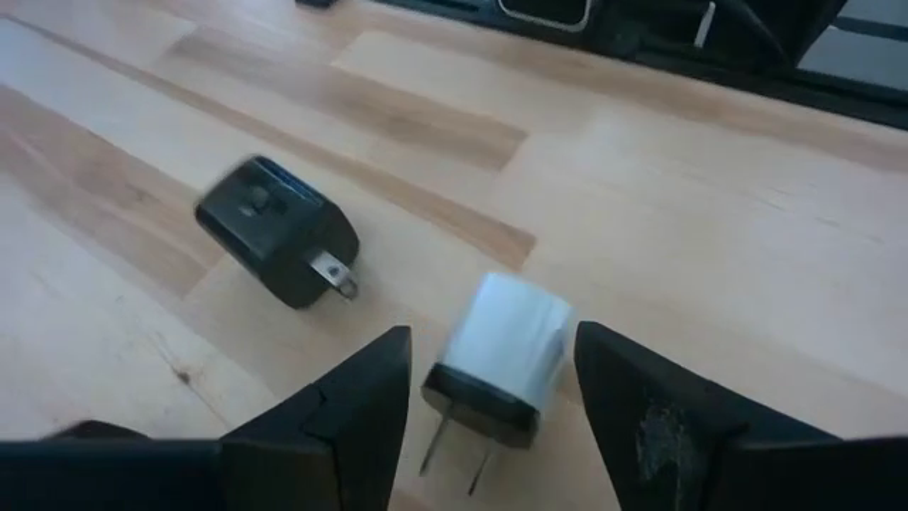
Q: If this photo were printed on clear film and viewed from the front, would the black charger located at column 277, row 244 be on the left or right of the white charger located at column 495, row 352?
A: left
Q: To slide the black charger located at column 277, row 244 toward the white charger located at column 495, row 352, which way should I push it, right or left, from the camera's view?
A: right
